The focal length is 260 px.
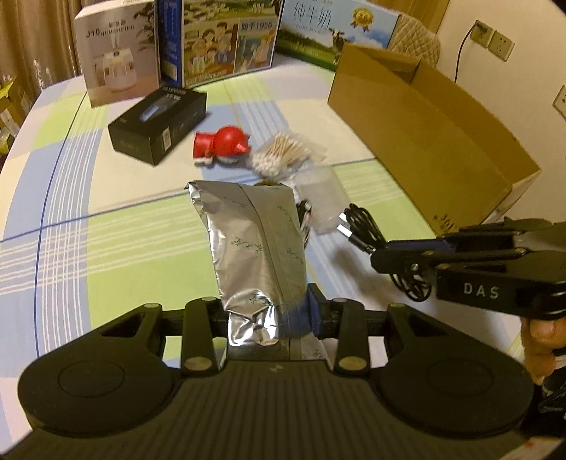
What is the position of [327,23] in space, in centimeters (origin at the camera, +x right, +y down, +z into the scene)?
(11.7, -46.2, 47.2)

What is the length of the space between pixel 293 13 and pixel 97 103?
0.479 metres

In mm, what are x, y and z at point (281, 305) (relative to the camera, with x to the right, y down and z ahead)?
(3, 37, 117)

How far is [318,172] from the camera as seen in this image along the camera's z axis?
0.337 meters

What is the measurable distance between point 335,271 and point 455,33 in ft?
3.397

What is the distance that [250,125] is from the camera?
379 mm

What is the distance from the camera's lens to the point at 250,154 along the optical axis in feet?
1.124

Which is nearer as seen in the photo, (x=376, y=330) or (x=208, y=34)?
(x=376, y=330)

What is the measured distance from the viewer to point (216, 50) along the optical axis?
0.393 m

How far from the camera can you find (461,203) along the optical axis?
0.843 ft

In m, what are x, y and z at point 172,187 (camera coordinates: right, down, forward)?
(-0.122, -0.044, 0.292)

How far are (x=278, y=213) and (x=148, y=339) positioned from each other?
96 millimetres

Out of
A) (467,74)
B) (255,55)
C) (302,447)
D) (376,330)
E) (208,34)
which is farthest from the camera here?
(467,74)

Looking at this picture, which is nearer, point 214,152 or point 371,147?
point 214,152

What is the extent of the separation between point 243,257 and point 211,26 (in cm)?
42.4

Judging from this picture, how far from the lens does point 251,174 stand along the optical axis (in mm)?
322

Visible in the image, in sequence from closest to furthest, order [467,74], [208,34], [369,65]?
1. [369,65]
2. [208,34]
3. [467,74]

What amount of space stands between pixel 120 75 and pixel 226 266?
1.397 feet

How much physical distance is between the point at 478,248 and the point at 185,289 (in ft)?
0.807

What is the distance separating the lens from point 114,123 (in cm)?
27.8

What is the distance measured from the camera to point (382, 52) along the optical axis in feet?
1.239

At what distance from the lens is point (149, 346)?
0.223 feet

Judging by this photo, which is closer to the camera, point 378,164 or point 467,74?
point 378,164
